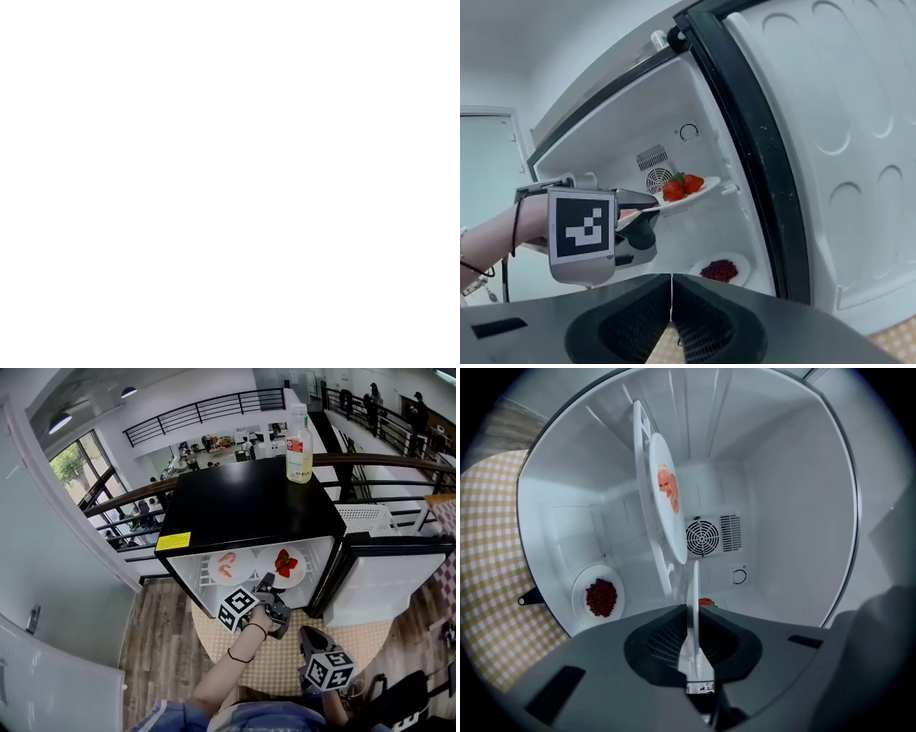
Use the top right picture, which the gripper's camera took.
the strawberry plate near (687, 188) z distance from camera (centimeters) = 25.4
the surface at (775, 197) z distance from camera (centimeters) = 14.6
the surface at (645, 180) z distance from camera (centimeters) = 44.9
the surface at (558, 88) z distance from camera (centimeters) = 110.7
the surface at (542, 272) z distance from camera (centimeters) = 93.8
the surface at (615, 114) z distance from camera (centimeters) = 25.6
